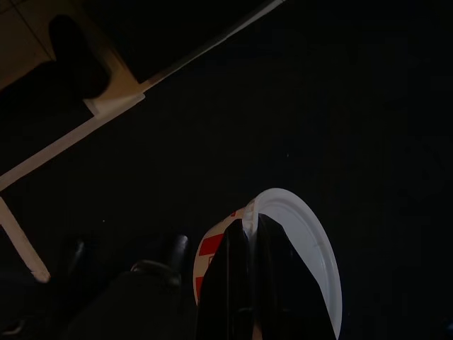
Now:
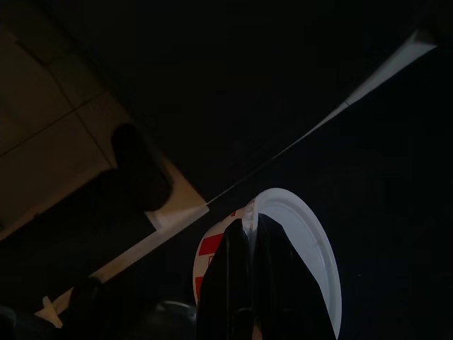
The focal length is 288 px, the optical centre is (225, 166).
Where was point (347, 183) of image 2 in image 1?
[279, 68]
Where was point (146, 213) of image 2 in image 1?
[84, 101]
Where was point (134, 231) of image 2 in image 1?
[72, 118]
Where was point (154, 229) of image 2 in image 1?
[92, 115]
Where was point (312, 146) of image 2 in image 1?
[247, 36]
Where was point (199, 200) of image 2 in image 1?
[136, 88]
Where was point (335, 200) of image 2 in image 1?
[265, 83]
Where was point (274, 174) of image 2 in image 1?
[209, 63]
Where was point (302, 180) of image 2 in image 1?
[236, 67]
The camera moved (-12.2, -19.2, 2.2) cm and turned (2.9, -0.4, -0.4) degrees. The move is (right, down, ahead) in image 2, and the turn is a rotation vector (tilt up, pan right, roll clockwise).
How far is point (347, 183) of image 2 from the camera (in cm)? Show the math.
Same point in image 1: (279, 68)
Lens distortion: small
Without the rotation = (279, 68) rotated by (-2.9, 0.4, 0.4) degrees = (281, 84)
Disparity in y = 84 − 183 = -99 px
Pixels from centre = 84 − 166 = -82 px
Depth = (focal length × move down − pixels from centre × move ahead) ÷ disparity = (288 × (-19.2) − (-82) × 2.2) ÷ (-99) = (-5529.6 − (-180.4)) ÷ (-99) = -5349.2 ÷ (-99) = 54.0 cm
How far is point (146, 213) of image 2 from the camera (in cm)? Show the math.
Same point in image 1: (84, 101)
Lens distortion: small
Without the rotation = (84, 101) rotated by (-2.9, 0.4, 0.4) degrees = (88, 115)
Disparity in y = 115 − 213 = -98 px
Pixels from centre = 115 − 166 = -51 px
Depth = (focal length × move down − pixels from centre × move ahead) ÷ disparity = (288 × (-19.2) − (-51) × 2.2) ÷ (-98) = (-5529.6 − (-112.2)) ÷ (-98) = -5417.4 ÷ (-98) = 55.3 cm
